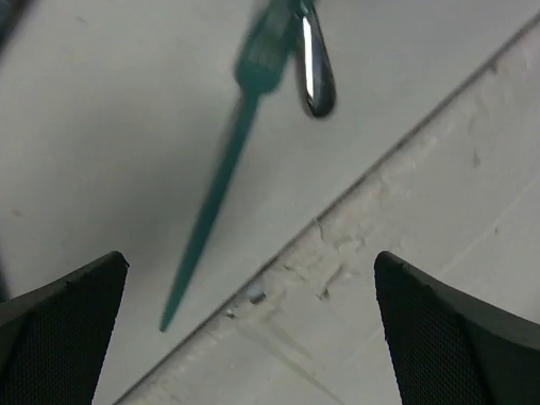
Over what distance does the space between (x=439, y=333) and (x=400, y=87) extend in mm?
162

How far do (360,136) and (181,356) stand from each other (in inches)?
6.21

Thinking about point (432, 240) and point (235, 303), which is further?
point (432, 240)

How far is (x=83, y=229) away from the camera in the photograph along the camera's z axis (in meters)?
0.191

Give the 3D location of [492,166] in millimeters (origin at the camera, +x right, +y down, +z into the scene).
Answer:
(141, -23, 262)

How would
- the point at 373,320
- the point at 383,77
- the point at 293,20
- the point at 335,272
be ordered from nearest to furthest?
the point at 293,20
the point at 383,77
the point at 335,272
the point at 373,320

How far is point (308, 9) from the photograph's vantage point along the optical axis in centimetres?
19.5

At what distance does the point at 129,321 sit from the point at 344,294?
12.6 centimetres

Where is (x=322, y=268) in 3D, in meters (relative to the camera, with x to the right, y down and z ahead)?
(0.031, 0.039, 0.242)

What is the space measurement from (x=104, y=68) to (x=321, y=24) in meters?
0.102

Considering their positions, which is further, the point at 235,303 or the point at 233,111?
the point at 235,303

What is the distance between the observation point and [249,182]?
0.696 ft

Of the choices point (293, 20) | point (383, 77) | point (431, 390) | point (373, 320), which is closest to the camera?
point (431, 390)

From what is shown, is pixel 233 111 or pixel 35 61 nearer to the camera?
pixel 35 61

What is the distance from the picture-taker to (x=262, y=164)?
0.211m

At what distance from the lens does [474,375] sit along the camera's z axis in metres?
0.079

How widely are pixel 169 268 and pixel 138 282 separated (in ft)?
0.055

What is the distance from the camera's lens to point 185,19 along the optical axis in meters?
0.179

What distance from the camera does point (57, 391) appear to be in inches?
3.92

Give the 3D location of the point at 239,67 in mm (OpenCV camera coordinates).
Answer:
(-14, -62, 193)

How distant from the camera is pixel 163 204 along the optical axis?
201mm

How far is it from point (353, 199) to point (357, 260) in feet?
0.128

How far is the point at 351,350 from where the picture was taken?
0.890ft
